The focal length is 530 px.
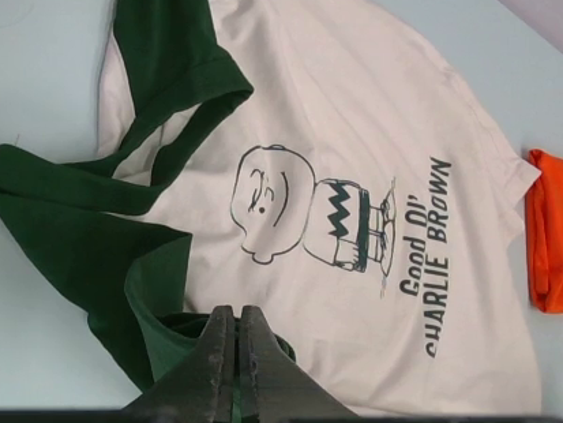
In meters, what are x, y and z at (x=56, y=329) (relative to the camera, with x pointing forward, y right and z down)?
(0.325, -0.143, 0.075)

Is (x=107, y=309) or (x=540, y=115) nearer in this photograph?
(x=107, y=309)

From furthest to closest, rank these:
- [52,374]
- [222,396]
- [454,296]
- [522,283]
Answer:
[522,283] > [454,296] > [52,374] > [222,396]

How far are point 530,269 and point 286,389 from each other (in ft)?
2.14

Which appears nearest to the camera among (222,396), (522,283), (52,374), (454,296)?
(222,396)

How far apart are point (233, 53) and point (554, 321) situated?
1.732 feet

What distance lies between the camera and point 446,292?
1.834 ft

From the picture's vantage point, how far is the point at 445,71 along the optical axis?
60.6 cm

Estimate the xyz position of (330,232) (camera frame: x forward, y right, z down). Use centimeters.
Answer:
(47.9, 4.3, 1.9)

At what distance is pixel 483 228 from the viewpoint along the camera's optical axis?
603 mm

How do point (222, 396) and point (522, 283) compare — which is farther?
point (522, 283)

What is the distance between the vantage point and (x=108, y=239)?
33.2cm

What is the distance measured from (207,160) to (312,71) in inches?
5.78

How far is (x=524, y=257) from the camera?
66.2 centimetres

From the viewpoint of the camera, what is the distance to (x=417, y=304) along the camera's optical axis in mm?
532

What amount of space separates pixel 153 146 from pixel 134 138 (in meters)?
0.02

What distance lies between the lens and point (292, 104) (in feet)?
1.50

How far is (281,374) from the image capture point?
93 mm

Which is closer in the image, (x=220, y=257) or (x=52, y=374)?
(x=52, y=374)

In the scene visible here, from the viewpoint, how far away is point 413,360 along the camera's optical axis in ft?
1.69

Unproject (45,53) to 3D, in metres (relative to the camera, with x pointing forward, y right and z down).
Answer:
(0.351, -0.157, -0.104)

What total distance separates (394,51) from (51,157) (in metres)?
0.37

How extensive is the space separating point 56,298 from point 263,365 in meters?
0.27
